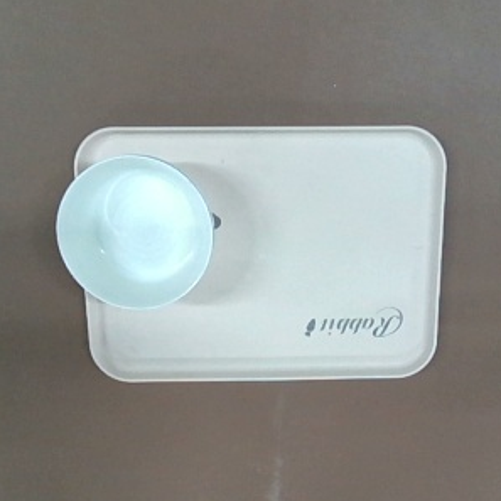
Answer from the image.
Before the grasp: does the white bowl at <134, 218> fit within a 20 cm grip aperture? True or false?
True.
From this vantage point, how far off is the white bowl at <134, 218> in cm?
53.8 cm.
